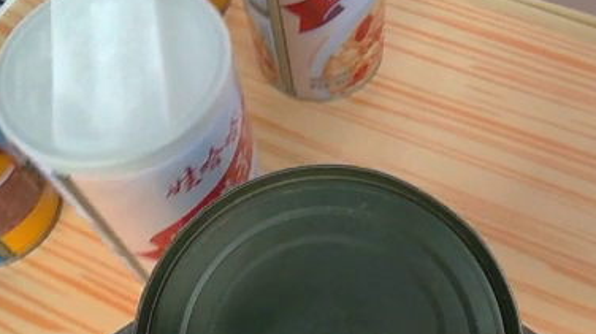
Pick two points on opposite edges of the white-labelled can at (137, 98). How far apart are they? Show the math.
Actual size ~ 6.5 cm
Opposite edges: (52, 180), (221, 19)
Apparent size = sqrt((221 - 52)**2 + (180 - 19)**2) = 233 px
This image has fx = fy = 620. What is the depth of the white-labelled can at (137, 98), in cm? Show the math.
Distance from the camera = focal length * actual size / apparent size = 620 * 6.5 / 233 = 17.3 cm
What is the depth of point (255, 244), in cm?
12.1
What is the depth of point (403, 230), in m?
0.120
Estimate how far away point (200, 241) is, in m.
0.121
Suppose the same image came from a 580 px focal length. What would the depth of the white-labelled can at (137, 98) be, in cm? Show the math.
Distance from the camera = focal length * actual size / apparent size = 580 * 6.5 / 233 = 16.2 cm
